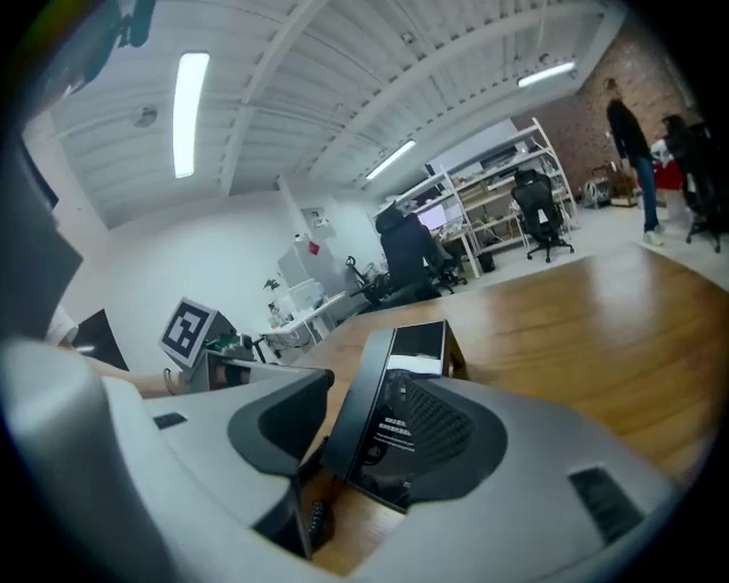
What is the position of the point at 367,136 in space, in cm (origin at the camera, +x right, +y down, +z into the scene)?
(4.9, -269.2, 233.8)

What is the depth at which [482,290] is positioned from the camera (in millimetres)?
363

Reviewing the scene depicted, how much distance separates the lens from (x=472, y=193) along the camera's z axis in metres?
2.49

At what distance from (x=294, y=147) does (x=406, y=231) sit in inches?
90.28

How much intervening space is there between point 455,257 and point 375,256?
181.7 centimetres

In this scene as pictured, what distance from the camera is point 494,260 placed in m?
2.45

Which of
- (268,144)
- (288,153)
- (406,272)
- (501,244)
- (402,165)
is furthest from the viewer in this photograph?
(402,165)

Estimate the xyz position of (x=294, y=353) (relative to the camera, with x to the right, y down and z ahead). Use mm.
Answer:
(-844, 728, 1931)

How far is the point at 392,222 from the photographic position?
1.15m

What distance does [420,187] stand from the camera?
303.4cm

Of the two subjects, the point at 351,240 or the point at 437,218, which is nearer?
the point at 437,218

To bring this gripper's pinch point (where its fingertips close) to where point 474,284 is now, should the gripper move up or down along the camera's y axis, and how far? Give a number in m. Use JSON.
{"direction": "up", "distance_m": 0.178}

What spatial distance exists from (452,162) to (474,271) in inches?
167.16

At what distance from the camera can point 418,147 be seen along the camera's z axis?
3.00m

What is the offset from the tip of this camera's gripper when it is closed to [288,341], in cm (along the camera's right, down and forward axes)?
(-91.3, 52.8, 184.9)

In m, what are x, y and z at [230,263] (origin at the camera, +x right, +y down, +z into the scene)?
(-1.731, -0.385, 1.886)

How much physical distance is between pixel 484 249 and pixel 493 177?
52.49 inches

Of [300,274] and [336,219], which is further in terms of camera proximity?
[336,219]

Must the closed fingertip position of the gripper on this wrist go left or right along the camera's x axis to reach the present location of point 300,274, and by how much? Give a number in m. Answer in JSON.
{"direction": "left", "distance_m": 0.787}

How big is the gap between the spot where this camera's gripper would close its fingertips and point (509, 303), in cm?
32.9

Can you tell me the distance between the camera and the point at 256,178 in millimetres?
2138

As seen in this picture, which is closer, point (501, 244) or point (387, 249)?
point (387, 249)

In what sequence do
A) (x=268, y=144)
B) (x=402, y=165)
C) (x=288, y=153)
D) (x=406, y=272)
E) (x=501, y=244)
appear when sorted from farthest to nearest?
(x=402, y=165), (x=501, y=244), (x=288, y=153), (x=268, y=144), (x=406, y=272)

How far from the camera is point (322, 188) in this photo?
2.98 meters

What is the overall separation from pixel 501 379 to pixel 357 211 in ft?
13.19

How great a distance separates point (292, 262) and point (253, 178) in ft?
5.29

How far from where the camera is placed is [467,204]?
8.637 feet
